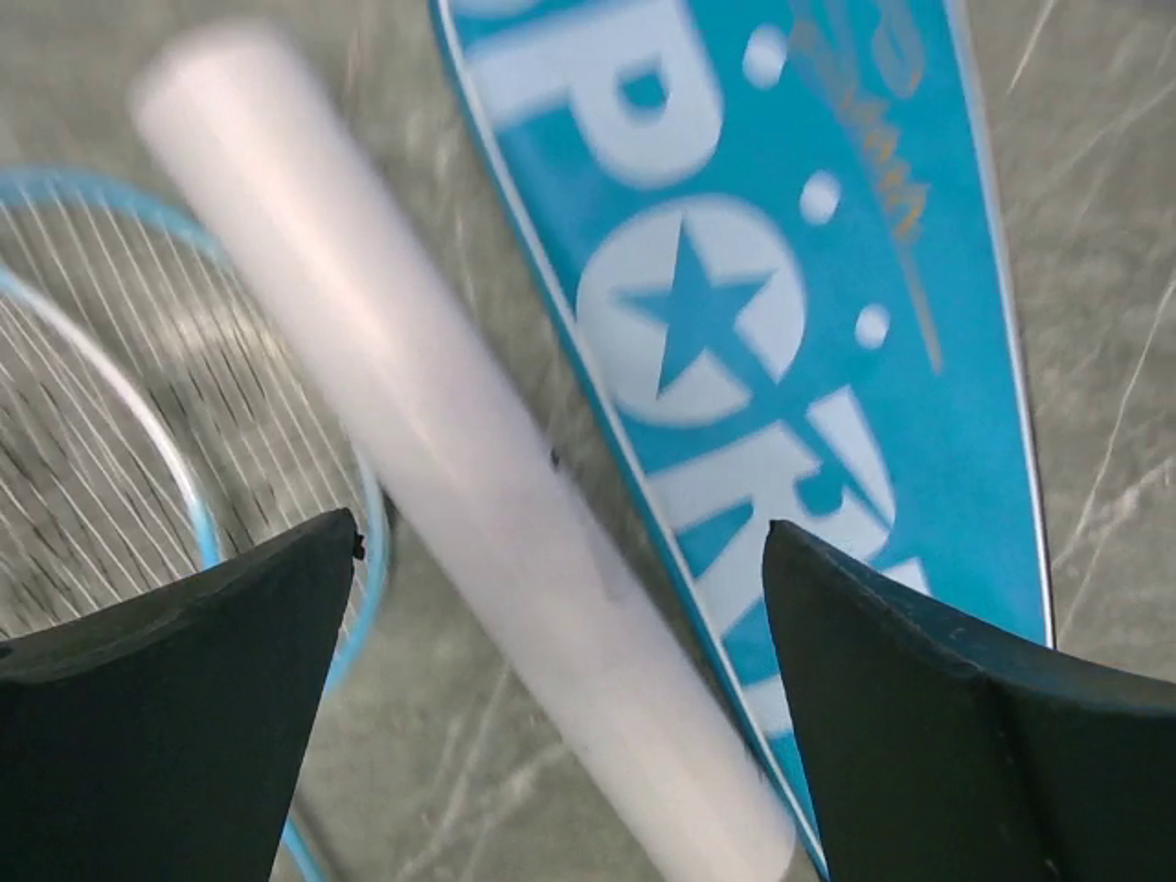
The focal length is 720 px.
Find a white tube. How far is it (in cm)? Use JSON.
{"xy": [230, 109], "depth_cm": 23.1}
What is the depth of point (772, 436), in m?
0.322
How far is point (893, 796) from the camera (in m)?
0.087
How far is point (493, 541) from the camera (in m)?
0.268
